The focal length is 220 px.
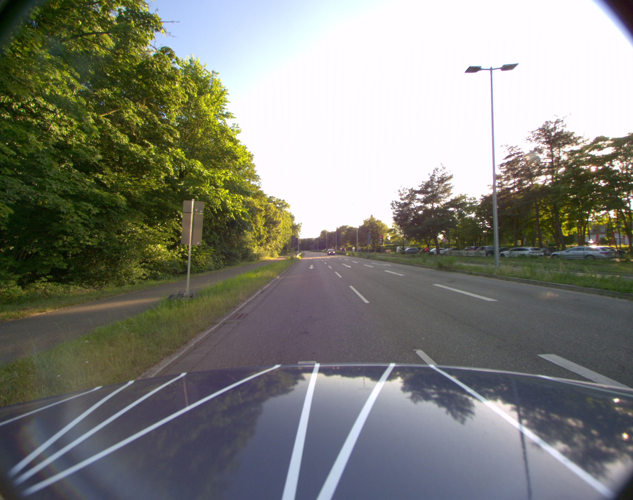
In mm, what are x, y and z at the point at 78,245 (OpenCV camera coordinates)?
(-8175, -229, 7600)

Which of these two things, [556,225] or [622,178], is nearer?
[622,178]

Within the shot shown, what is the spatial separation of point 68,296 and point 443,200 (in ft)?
144

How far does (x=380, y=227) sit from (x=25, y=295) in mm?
77062

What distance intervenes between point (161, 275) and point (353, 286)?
377 inches

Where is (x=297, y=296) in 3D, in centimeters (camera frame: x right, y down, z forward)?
(-74, 161, 812)

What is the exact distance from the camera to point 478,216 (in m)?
47.6

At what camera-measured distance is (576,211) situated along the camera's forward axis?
29043mm

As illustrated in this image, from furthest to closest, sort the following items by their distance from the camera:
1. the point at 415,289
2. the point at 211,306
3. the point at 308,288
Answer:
the point at 308,288, the point at 415,289, the point at 211,306

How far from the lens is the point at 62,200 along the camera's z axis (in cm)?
751

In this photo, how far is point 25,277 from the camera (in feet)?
23.8

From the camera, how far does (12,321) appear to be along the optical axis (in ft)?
16.0

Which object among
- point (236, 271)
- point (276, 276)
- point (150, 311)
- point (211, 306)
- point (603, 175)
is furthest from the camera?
point (603, 175)

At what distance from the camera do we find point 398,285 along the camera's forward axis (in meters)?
9.73

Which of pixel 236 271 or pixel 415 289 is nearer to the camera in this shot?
pixel 415 289

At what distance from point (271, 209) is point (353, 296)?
102 feet

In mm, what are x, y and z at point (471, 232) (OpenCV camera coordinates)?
(40173, -5328, 58048)

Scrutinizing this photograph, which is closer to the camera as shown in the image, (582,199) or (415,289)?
(415,289)

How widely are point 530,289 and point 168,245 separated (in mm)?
15624

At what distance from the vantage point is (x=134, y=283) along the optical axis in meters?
9.62

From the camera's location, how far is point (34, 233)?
7240 millimetres

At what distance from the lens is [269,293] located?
9.09 metres

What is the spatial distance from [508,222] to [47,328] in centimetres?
5563
